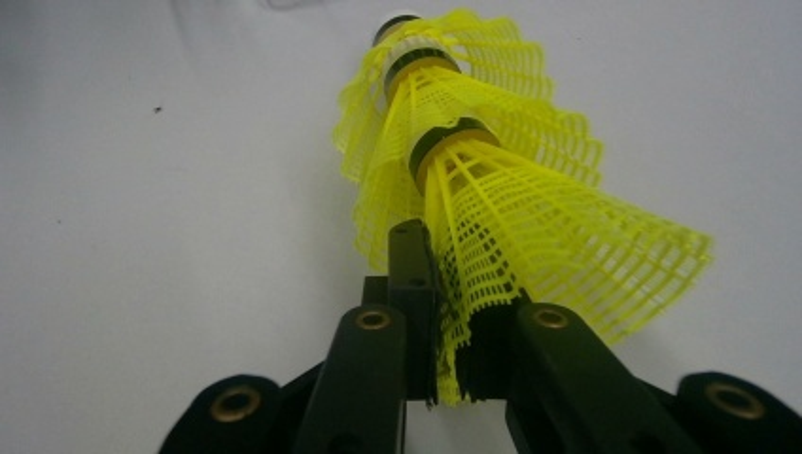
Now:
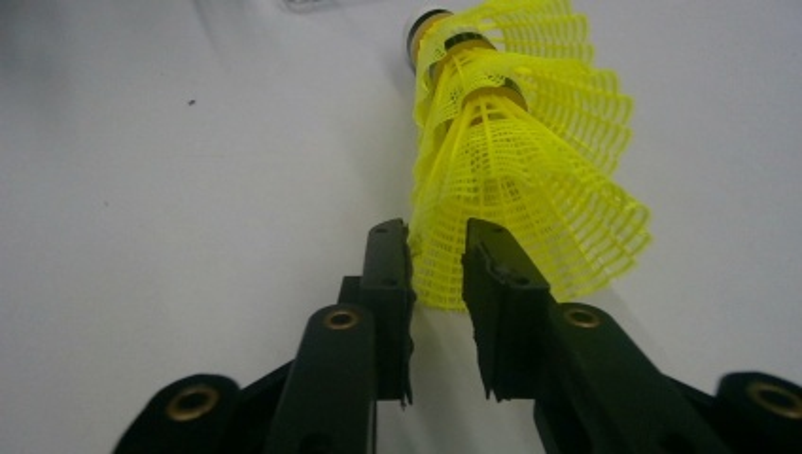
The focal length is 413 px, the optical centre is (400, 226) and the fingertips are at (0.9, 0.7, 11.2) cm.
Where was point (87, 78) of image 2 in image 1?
[55, 81]
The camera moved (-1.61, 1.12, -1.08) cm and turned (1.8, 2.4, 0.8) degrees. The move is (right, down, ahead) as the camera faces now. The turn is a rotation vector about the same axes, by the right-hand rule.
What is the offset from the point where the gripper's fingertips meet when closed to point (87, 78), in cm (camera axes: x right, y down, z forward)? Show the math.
Same point in image 1: (55, 81)
Lens distortion: small
With the camera's turn undone = (55, 81) rotated by (-1.8, -2.4, -0.8) degrees = (26, 95)
Disparity in x = 26 - 87 = -61 px
Pixels from centre = 26 - 400 = -374 px
Depth = (focal length × move right - pixels from centre × move ahead) / disparity = (413 × (-1.61) - (-374) × (-1.08)) / (-61) = (-664.93 - 403.92) / (-61) = -1068.85 / (-61) = 17.5 cm
Right of the camera ≈ -13.4 cm
Down from the camera ≈ -6.4 cm
Offset = (right, down, depth) - fingertips = (-13.4, -6.4, 17.5) - (0.9, 0.7, 11.2) = (-14.3, -7.1, 6.3) cm
Between the fingers? no
